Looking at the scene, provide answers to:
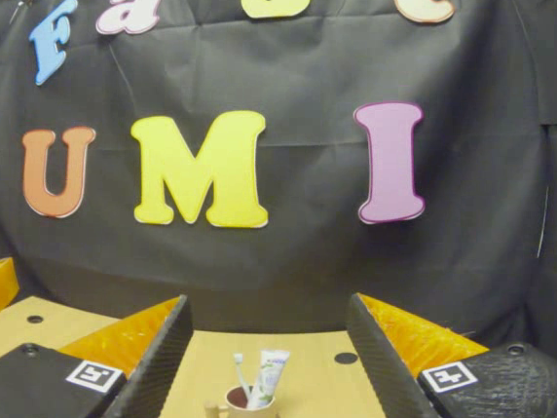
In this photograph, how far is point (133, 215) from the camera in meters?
0.733

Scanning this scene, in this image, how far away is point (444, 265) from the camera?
0.674 meters

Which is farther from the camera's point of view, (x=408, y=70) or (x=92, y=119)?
(x=92, y=119)

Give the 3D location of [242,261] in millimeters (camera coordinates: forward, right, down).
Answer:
(723, -82, 141)

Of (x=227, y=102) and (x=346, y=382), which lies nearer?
(x=346, y=382)

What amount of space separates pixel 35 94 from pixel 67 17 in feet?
1.066

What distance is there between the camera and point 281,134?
26.51 inches

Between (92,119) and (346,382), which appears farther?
(92,119)

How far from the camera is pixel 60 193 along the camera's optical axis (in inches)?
29.18

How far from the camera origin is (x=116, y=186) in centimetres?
72.9

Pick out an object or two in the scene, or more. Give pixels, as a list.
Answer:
- toothbrush (241, 374)
- cup (251, 417)

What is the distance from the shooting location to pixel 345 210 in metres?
0.674

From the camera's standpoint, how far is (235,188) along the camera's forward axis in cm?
70.2

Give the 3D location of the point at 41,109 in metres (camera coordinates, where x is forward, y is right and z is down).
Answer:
(0.721, -0.746, -0.317)

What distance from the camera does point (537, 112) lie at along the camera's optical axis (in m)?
0.586

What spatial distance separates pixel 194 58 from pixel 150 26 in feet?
0.659

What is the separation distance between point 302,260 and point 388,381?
62.1cm

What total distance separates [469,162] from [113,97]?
926 mm
